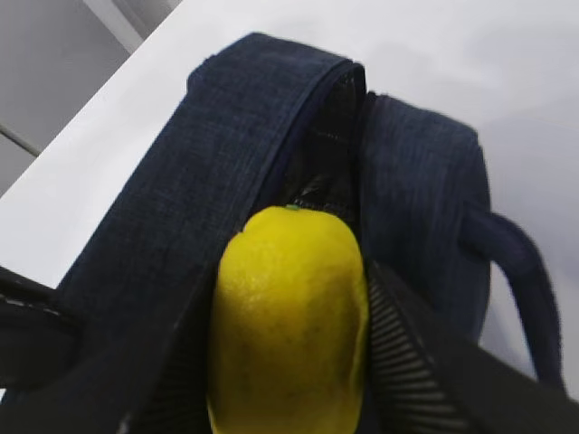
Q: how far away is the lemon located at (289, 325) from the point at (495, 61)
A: 14.4 in.
